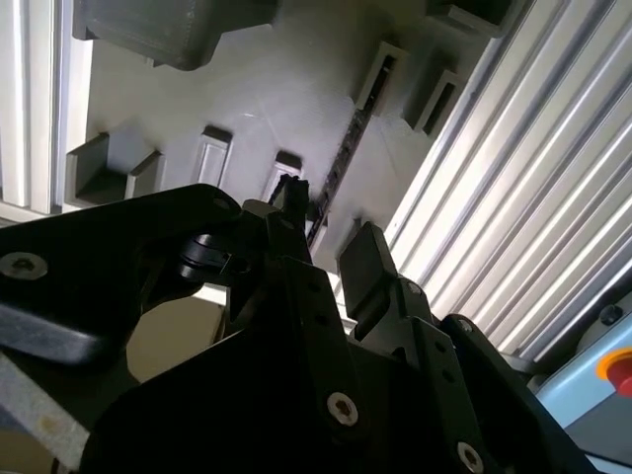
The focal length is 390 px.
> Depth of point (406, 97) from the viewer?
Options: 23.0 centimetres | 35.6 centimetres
23.0 centimetres
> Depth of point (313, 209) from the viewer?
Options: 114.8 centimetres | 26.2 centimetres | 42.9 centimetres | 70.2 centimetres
26.2 centimetres
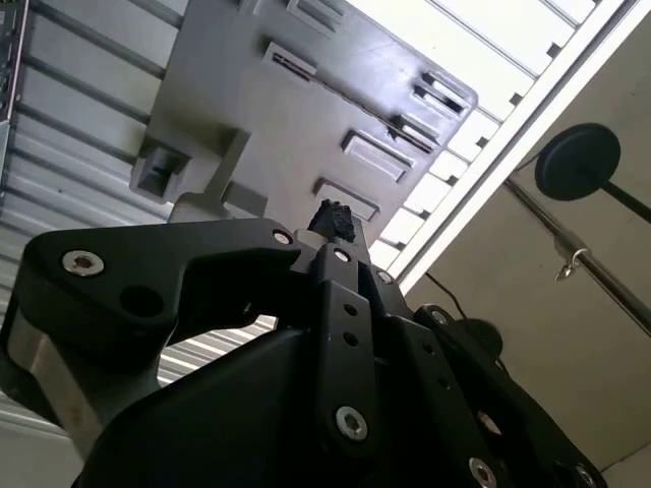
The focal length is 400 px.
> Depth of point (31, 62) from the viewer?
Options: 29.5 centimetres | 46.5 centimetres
29.5 centimetres
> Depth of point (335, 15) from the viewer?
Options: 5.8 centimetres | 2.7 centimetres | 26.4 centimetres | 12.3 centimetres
26.4 centimetres
